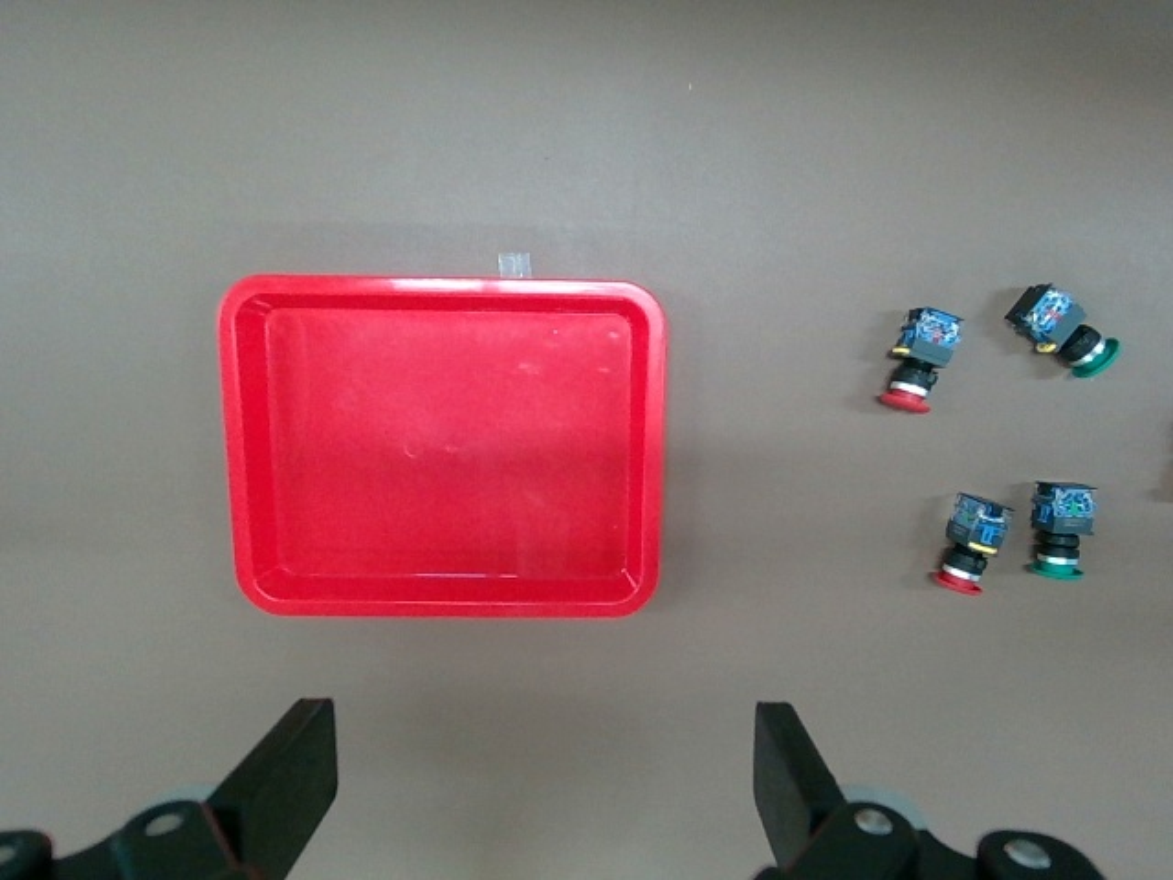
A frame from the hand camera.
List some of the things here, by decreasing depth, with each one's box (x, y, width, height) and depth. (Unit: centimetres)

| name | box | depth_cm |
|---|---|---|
| small blue black figurine | [1030, 482, 68, 97] | 57.1 |
| small blue black figurine | [935, 493, 79, 103] | 56.8 |
| red plastic tray | [220, 275, 447, 341] | 56.5 |
| small blue black figurine | [1006, 284, 116, 94] | 54.3 |
| small blue black figurine | [878, 308, 84, 106] | 54.0 |

